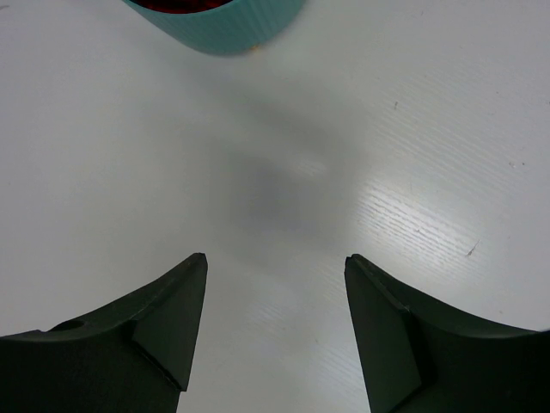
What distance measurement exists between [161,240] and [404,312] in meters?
0.268

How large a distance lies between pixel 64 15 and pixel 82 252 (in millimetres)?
215

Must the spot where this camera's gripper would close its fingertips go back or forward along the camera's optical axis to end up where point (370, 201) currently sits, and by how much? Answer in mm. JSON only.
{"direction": "forward", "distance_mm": 131}

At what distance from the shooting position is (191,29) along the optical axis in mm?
208

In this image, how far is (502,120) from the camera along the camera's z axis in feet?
0.847

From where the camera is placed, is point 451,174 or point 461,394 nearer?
point 461,394

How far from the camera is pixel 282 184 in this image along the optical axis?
0.288 metres

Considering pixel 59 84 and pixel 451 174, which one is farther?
pixel 59 84

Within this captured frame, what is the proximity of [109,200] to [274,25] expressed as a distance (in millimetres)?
211

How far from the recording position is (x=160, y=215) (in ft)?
1.008

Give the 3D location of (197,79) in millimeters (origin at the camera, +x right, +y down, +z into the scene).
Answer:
(-72, -112, 287)

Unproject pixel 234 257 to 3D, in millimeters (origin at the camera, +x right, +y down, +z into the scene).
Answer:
(-42, 42, 303)

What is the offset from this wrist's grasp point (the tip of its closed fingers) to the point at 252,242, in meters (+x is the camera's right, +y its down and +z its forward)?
(-0.023, 0.006, 0.149)

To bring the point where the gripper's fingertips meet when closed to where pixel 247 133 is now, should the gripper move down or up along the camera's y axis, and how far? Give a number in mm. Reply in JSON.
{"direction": "up", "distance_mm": 87}

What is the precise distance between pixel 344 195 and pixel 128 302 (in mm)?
216

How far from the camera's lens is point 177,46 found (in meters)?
0.285

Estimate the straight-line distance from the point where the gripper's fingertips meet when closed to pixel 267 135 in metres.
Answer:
0.160

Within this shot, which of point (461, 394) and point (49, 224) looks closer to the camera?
point (461, 394)

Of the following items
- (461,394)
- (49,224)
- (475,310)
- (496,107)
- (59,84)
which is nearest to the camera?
(461,394)

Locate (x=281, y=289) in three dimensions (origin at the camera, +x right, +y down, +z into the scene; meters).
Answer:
(0.000, 0.070, 0.300)

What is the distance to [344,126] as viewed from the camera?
275 millimetres

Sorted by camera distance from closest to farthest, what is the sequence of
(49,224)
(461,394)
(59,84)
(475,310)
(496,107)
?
(461,394)
(496,107)
(475,310)
(59,84)
(49,224)

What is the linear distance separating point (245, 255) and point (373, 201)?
12.0cm

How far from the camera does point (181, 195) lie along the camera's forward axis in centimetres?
30.2

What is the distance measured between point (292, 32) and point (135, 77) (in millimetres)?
142

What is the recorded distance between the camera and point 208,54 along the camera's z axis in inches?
11.12

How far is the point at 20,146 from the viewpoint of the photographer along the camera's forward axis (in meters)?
0.319
